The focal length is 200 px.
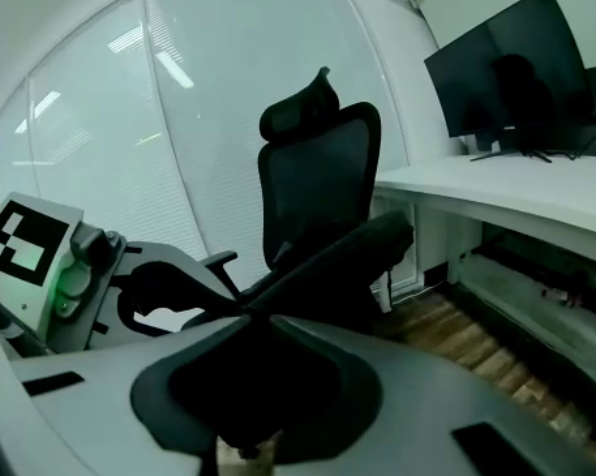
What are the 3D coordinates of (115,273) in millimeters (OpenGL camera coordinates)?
(-135, -31, -111)

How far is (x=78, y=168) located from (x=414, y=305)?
2.174 meters

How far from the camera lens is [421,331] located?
0.938 meters

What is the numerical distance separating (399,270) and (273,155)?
100.4cm

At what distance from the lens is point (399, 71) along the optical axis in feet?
2.835

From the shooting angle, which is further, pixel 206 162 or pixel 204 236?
pixel 204 236

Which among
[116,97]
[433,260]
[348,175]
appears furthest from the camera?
[433,260]

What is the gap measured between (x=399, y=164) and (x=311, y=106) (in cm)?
68.5

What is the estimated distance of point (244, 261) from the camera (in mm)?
1025

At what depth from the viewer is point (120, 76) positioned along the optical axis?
602 millimetres

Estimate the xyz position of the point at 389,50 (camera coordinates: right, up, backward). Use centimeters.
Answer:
(58.1, 103.6, -82.2)

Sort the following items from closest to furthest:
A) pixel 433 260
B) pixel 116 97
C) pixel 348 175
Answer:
pixel 348 175, pixel 116 97, pixel 433 260

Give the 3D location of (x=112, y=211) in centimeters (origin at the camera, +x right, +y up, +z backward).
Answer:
(-103.6, 12.4, -81.4)

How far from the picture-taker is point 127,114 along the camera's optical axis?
2.244ft

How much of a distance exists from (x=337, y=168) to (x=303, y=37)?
0.870 metres

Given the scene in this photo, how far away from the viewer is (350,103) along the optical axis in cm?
89.3

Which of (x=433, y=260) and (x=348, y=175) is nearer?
(x=348, y=175)

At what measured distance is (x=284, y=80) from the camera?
0.804m

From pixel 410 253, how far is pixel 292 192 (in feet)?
2.928

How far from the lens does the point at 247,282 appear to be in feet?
3.481

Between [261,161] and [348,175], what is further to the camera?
[261,161]

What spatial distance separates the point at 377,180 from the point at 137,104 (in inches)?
49.20

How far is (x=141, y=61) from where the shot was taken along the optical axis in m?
0.609
